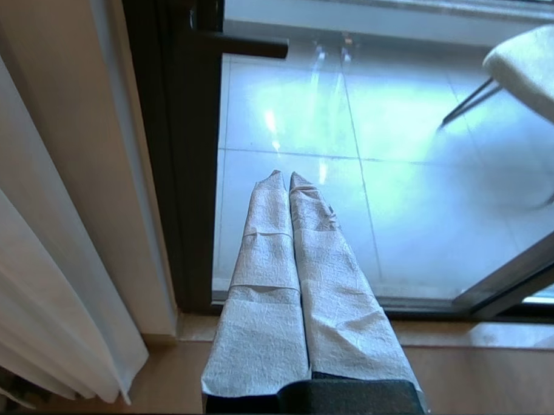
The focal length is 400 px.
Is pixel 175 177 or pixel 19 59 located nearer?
pixel 19 59

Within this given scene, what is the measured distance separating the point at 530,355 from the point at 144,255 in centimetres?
130.4

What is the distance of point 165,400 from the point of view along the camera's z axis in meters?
1.035

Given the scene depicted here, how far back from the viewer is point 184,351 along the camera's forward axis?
1.118 m

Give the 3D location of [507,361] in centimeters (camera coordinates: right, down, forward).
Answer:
(73.1, 49.1, 129.4)

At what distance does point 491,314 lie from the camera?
1.195 meters

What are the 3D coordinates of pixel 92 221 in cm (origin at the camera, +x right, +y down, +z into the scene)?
(-25.6, 2.1, 54.0)

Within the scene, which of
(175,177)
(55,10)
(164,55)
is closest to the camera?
(55,10)

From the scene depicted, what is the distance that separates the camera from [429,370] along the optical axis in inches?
48.28

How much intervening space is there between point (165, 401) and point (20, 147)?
889 mm

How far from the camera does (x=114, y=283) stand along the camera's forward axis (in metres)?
0.699

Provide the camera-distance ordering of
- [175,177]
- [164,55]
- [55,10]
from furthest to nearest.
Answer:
[175,177] > [164,55] > [55,10]

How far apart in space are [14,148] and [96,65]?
10.9 centimetres

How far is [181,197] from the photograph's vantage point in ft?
2.118

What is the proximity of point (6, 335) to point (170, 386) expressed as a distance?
0.633 metres

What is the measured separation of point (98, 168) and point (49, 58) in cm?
14.6

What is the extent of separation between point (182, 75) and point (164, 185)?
8.03 inches

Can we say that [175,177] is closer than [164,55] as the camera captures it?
No

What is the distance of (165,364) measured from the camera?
1090mm

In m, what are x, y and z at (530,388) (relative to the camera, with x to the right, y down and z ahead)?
(0.782, 0.561, 1.262)

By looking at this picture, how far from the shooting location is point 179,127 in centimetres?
52.0

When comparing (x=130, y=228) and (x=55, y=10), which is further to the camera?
(x=130, y=228)

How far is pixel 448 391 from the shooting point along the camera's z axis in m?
1.203
